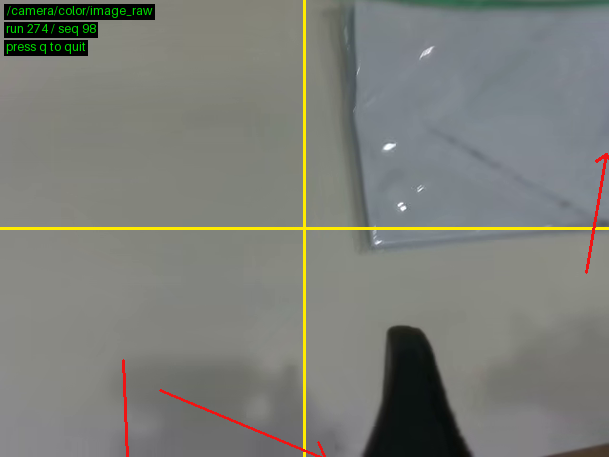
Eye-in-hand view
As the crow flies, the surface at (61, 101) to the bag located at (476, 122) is 0.35 meters.
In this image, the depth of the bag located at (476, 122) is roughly 0.52 meters.
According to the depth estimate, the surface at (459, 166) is 0.51 meters from the camera.
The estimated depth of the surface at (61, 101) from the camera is 0.48 meters.
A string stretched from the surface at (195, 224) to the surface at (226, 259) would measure 0.04 meters.
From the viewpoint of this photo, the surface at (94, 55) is 0.49 meters away.
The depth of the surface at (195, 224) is 0.47 meters.
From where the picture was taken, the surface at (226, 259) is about 0.47 meters away.
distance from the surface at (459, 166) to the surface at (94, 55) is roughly 0.32 meters
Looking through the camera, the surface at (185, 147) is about 0.49 meters away.
